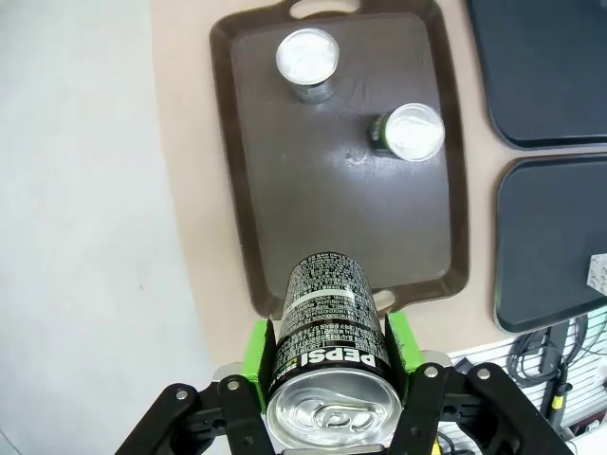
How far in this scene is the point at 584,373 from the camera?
2.232 ft

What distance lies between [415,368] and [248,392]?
0.052 metres

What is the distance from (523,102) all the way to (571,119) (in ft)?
0.313

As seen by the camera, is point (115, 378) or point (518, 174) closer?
point (518, 174)

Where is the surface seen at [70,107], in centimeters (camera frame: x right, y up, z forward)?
(-35.3, 20.2, 38.9)

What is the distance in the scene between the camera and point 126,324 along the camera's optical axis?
0.486 m

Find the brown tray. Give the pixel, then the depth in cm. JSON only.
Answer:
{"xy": [313, 199], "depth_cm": 42.0}

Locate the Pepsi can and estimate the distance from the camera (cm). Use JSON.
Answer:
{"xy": [327, 307], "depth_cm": 13.2}

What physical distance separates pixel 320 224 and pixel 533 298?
1.166 feet

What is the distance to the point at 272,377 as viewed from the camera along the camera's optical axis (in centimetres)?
11.2

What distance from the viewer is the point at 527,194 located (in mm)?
410

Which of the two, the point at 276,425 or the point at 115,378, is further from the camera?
the point at 115,378

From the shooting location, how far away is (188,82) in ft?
1.252

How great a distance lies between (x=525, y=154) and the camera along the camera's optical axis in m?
0.395

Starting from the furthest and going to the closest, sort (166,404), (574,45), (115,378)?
(115,378), (574,45), (166,404)

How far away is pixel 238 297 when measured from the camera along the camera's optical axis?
0.463 metres

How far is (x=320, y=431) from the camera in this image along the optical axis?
106 millimetres

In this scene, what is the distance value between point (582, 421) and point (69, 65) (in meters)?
1.537

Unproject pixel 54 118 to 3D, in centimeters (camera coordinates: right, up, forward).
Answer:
(-38.9, 19.1, 39.3)
